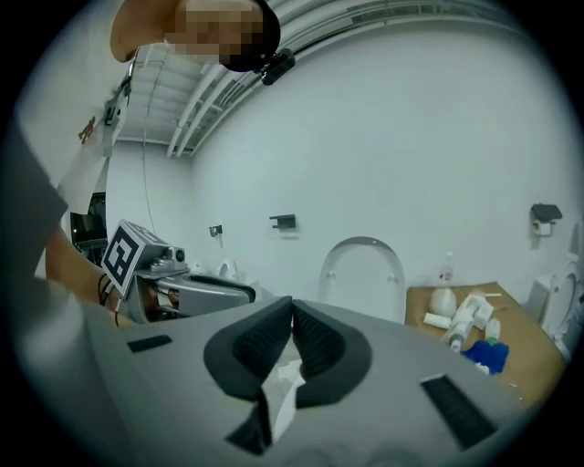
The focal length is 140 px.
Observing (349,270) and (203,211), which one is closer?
(349,270)

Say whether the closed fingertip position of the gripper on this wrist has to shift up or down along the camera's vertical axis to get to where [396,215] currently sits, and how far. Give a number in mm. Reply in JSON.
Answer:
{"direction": "up", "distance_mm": 130}

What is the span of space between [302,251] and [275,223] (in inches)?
12.22

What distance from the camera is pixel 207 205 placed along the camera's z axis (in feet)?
5.807

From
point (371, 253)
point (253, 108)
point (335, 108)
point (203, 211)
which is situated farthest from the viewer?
point (203, 211)

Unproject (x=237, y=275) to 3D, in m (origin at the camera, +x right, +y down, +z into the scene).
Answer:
(-0.413, 0.332, 0.964)

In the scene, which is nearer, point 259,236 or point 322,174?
point 322,174

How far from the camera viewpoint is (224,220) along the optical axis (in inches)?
59.84

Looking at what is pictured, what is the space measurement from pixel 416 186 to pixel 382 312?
606mm

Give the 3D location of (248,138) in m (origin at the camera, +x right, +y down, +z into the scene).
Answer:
(-0.422, -0.888, 1.139)

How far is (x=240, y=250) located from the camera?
4.615 ft

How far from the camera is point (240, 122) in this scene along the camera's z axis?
1.185 meters

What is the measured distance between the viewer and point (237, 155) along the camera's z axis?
4.117 feet

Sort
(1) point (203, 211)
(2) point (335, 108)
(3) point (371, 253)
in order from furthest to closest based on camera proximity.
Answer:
(1) point (203, 211) > (2) point (335, 108) > (3) point (371, 253)

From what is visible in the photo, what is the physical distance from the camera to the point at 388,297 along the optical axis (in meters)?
0.457

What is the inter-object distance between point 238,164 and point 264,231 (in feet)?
2.439

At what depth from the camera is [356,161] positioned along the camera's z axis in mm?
680

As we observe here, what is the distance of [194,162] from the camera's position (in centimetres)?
197.7

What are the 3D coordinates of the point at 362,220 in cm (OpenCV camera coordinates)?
(38.6, -5.8, 71.0)

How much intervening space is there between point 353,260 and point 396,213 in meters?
0.347

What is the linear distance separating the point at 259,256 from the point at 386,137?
1281mm

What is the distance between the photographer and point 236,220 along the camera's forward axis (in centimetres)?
137.6

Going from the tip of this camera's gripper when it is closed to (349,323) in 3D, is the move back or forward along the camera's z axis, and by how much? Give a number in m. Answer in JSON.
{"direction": "back", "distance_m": 0.038}

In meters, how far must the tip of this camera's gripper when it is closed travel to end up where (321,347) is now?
0.048

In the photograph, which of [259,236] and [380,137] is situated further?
[259,236]

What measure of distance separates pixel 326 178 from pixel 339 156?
15.3 centimetres

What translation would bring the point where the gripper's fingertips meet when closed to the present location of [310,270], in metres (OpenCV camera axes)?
(0.134, 0.228, 0.838)
